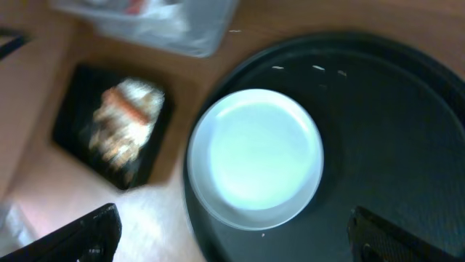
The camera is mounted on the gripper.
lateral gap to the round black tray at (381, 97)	18 cm to the right.
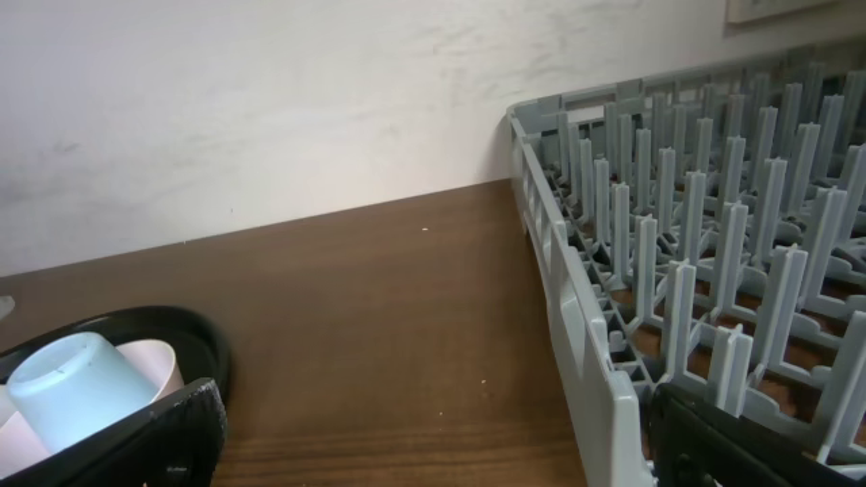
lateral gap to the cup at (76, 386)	23 cm to the left.
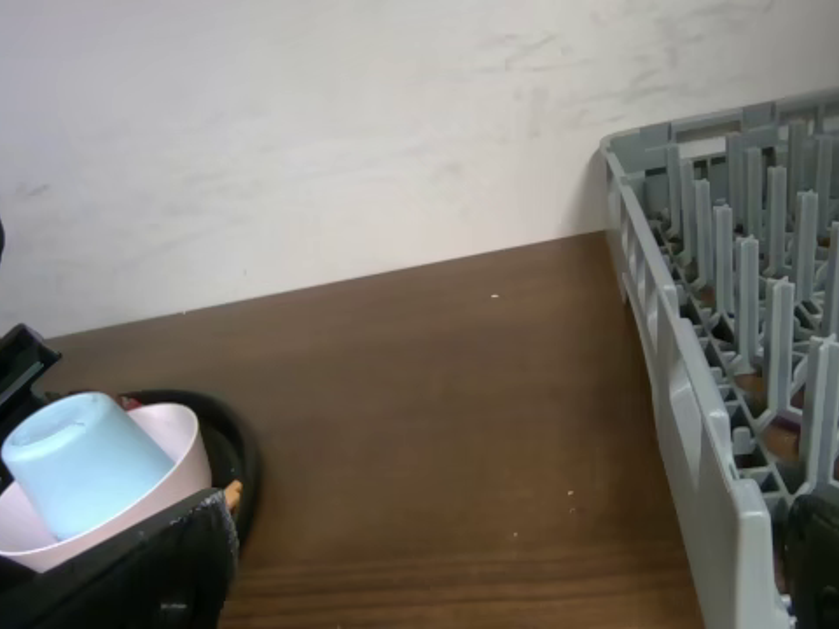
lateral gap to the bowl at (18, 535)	28 cm to the left.
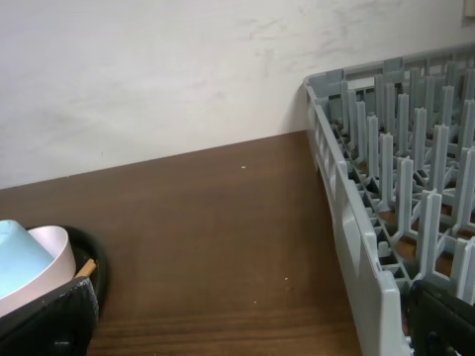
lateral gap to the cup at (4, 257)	25 cm to the left.
